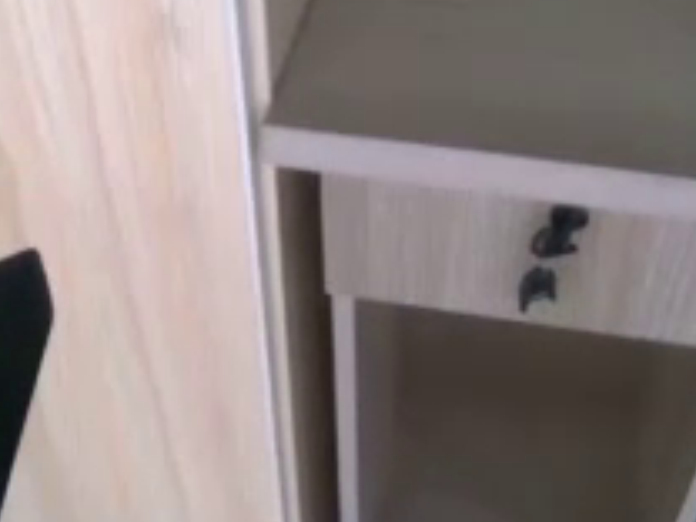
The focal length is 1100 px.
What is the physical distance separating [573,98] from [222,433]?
0.343m

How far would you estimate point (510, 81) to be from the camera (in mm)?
608

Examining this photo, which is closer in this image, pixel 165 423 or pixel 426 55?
pixel 426 55

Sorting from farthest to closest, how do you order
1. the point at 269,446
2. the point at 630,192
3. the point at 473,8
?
the point at 269,446 > the point at 473,8 > the point at 630,192

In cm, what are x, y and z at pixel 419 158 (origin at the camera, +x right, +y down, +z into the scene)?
(3.7, -5.2, 57.5)

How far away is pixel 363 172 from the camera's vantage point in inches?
22.95

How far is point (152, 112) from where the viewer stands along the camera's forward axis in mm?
586

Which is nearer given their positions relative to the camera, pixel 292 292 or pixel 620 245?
pixel 620 245

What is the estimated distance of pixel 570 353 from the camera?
44.26 inches

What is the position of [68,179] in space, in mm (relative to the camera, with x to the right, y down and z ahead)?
(-158, -45, 629)

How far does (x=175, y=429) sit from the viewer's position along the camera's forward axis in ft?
2.553

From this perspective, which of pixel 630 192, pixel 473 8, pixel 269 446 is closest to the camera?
pixel 630 192

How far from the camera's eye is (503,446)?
105.3cm

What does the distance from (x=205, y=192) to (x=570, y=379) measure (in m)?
0.592

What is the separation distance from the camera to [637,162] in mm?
564

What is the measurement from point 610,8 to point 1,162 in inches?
14.25

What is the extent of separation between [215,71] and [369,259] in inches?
5.87

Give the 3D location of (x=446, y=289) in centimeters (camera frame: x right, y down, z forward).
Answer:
(5.8, 1.8, 65.0)

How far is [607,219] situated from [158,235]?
0.837 ft

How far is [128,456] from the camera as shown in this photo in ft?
2.664

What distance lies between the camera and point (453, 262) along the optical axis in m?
0.633

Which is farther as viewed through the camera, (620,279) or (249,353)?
(249,353)

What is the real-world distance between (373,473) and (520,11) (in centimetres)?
42.3
